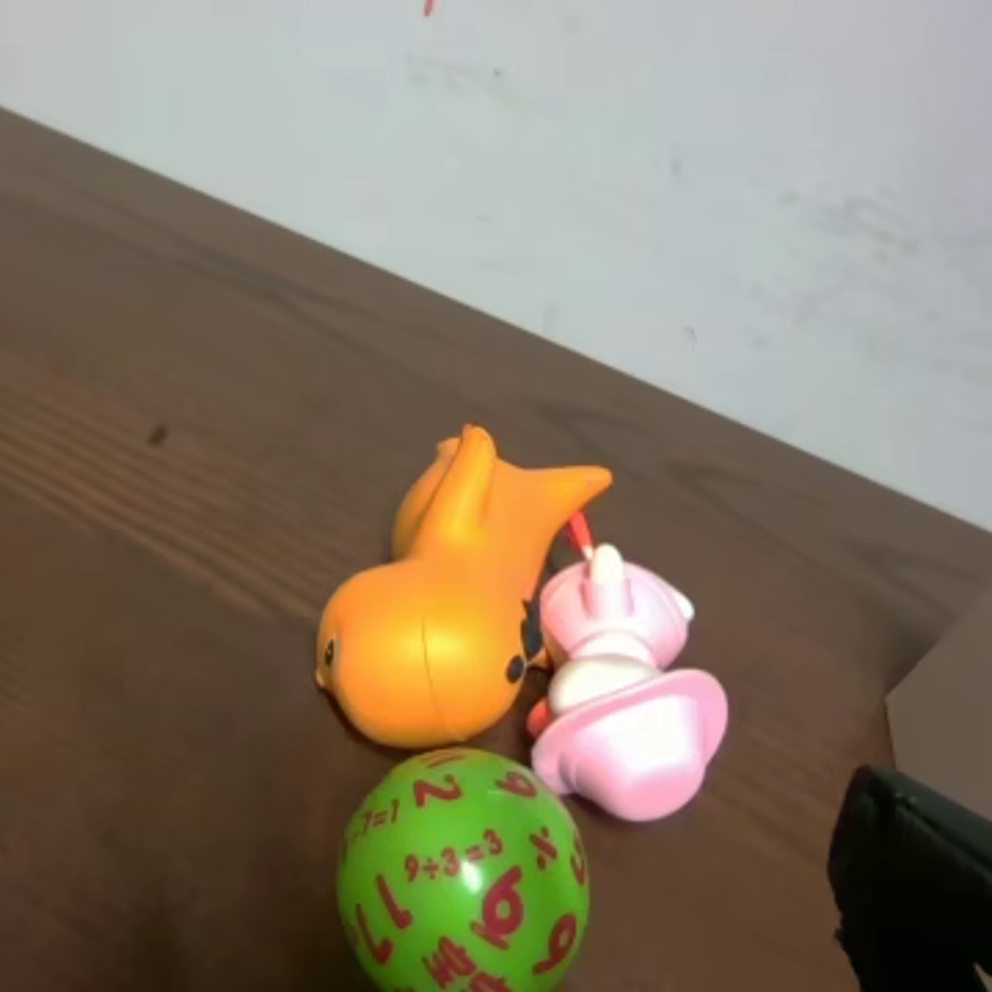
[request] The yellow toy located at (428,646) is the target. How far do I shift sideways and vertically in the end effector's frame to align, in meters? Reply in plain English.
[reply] To center the yellow toy located at (428,646) on the tool axis, the gripper moves 0.010 meters right and 0.089 meters down.
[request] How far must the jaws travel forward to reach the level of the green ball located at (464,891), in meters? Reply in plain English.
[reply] In the gripper's forward direction, the gap from the tips to the green ball located at (464,891) measures 0.078 meters.
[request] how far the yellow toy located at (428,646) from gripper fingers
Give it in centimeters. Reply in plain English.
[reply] The yellow toy located at (428,646) lies roughly 18.0 centimeters from the fingertips.
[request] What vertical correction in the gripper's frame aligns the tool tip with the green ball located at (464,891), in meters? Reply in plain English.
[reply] The up/down offset of the green ball located at (464,891) from the tool axis, in the gripper frame, is 0.103 meters down.
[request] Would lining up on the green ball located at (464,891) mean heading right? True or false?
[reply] True
